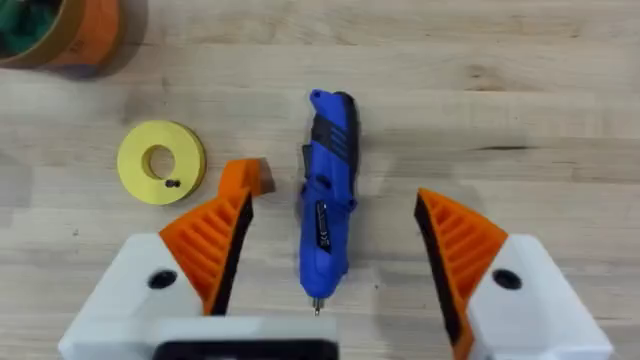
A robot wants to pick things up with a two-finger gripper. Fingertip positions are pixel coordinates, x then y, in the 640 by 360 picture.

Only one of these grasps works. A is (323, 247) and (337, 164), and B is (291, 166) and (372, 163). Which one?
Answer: B

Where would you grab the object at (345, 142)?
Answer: [[292, 191], [367, 193]]

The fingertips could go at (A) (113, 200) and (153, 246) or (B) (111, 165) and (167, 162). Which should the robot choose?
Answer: B

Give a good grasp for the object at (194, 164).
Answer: [[164, 111], [165, 160]]

